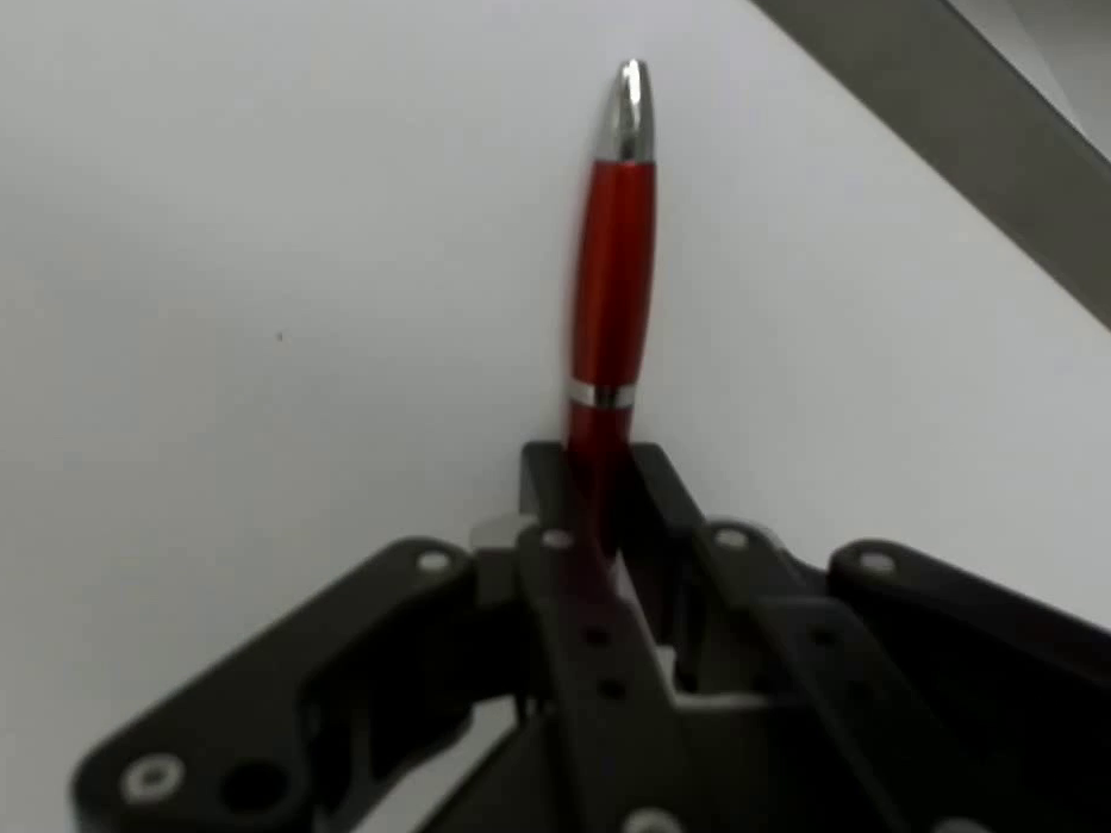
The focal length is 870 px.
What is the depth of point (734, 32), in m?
0.142
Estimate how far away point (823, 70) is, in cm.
14.6
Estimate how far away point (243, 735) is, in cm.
8.8
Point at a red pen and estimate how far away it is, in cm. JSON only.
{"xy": [612, 286], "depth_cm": 15.0}
